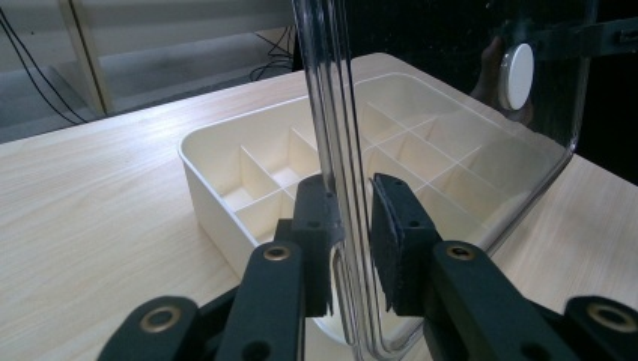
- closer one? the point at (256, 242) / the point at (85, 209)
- the point at (256, 242)
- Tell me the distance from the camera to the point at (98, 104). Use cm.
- 133.9 cm
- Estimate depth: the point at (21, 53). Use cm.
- 105.7 cm
